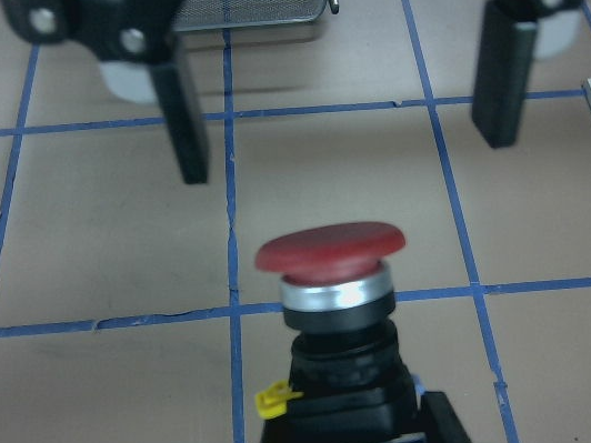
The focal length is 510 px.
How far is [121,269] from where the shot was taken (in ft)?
1.712

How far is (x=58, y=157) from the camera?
0.585 meters

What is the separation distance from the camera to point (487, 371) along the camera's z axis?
0.466 meters

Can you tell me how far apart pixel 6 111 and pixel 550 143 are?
632mm

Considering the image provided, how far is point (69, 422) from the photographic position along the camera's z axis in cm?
45.6

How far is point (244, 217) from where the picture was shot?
54.6 centimetres

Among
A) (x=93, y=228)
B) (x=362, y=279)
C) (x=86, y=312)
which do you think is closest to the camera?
(x=362, y=279)

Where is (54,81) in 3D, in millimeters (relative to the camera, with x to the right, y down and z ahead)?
(-289, -168, 636)

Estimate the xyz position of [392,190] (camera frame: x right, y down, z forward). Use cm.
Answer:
(10.6, -3.4, 55.7)

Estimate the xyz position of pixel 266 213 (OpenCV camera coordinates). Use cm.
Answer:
(-3.1, -0.8, 54.7)

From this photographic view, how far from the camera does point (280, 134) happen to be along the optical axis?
594mm

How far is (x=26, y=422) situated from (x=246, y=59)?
0.458 m

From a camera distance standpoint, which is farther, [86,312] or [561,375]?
[86,312]

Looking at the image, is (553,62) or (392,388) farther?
(553,62)

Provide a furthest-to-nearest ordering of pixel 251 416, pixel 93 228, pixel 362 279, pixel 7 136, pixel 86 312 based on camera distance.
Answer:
pixel 7 136
pixel 93 228
pixel 86 312
pixel 251 416
pixel 362 279

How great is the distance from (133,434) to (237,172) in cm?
28.0

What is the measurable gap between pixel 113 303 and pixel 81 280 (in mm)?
43

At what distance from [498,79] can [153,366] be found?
0.415 m

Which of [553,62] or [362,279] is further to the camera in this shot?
[553,62]

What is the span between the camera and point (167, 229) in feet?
1.775

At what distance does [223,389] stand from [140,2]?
401 mm

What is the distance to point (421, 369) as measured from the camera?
469 millimetres

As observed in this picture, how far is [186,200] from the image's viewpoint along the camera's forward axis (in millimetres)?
557
